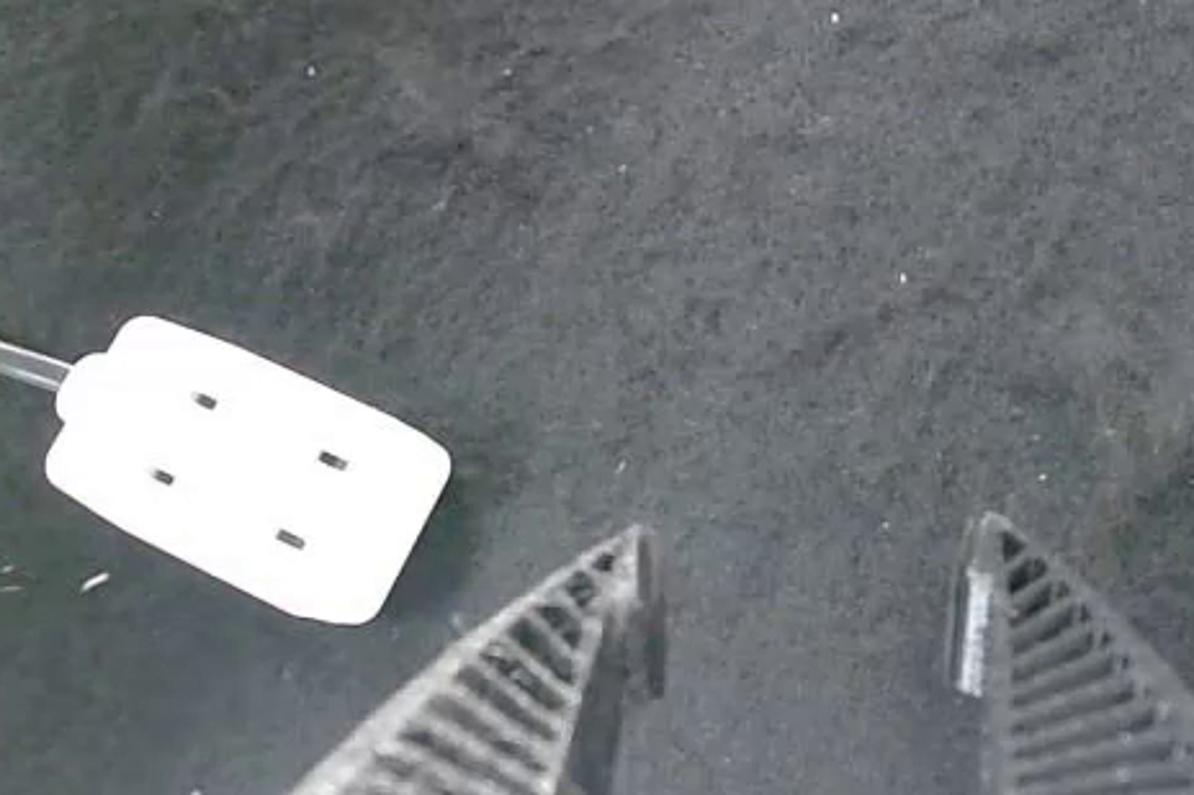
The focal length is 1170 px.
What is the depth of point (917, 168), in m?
0.188
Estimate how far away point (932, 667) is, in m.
0.174
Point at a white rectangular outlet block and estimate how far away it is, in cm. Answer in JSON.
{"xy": [250, 469], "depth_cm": 16.4}
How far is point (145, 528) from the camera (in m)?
0.165
